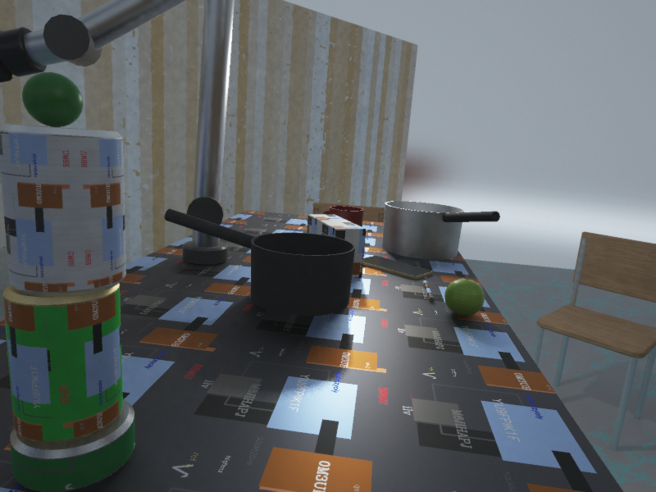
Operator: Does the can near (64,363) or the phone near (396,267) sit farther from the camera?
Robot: the phone
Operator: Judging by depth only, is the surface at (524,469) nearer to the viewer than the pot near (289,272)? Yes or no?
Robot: yes
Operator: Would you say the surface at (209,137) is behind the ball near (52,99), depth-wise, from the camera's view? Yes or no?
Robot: yes
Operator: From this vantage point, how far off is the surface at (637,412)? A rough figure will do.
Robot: around 225 centimetres
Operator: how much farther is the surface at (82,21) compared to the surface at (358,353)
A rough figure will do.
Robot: around 19 centimetres
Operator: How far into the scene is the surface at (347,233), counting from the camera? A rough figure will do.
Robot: around 90 centimetres
